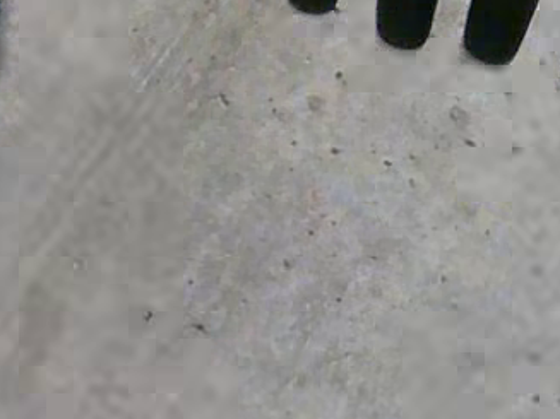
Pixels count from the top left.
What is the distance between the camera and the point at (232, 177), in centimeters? Roughly 51.9 cm.
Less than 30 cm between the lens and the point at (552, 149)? no
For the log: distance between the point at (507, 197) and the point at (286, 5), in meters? About 0.226 m.
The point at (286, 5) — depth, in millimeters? I'd say 547 mm.
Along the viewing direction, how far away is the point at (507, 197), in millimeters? I'd say 492 mm.
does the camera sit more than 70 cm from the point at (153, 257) no
